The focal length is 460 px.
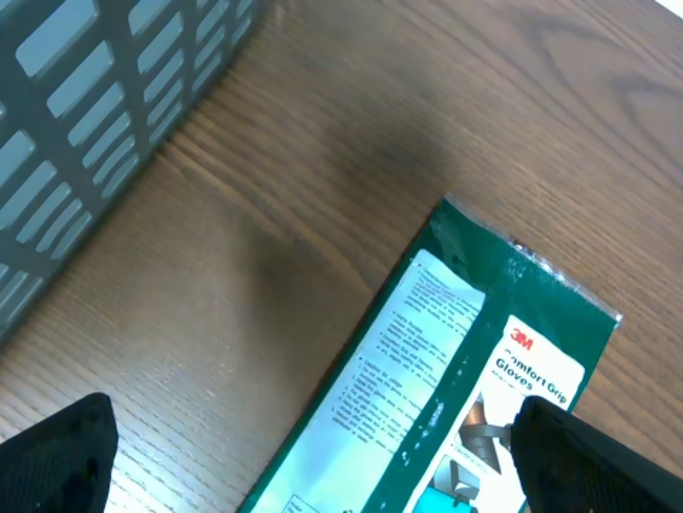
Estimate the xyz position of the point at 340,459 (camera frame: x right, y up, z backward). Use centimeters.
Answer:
(-0.1, -10.9, -24.9)

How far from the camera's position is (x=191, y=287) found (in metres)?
0.264

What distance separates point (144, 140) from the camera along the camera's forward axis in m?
0.215

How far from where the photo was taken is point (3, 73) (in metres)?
0.103

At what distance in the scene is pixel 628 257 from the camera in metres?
0.339

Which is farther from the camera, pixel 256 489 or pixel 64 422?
pixel 256 489

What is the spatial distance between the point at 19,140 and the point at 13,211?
3.1cm

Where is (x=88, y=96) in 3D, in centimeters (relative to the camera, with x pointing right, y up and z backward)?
(-8.0, 5.1, -14.1)

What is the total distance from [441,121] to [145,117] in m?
0.206

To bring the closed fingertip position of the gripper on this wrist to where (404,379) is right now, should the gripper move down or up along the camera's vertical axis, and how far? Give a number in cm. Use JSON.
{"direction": "down", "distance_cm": 3.6}

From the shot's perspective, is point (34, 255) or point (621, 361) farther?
point (621, 361)

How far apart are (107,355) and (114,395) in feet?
0.072

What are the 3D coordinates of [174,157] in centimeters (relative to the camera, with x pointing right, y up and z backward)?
(-10.3, 6.1, -27.9)

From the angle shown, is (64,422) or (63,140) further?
(63,140)

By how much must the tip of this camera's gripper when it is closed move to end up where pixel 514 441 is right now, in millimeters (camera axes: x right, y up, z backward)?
(43, -5, -4)

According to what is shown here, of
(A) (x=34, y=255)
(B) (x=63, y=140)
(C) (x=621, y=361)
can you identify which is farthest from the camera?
(C) (x=621, y=361)

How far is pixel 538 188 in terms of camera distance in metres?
0.334

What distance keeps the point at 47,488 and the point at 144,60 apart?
5.60 inches

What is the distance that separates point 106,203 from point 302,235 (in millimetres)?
114

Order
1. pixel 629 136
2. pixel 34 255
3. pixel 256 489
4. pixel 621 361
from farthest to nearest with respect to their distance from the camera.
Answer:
1. pixel 629 136
2. pixel 621 361
3. pixel 256 489
4. pixel 34 255

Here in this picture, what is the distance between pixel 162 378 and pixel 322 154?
6.59 inches

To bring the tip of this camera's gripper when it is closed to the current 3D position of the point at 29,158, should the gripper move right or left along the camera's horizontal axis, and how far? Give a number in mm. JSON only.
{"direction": "left", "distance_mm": 86}

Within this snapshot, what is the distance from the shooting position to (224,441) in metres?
0.250

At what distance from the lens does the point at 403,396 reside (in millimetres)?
264

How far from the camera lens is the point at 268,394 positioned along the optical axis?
0.856 ft

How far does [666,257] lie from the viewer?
0.346 metres

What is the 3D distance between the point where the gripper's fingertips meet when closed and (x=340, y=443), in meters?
0.170
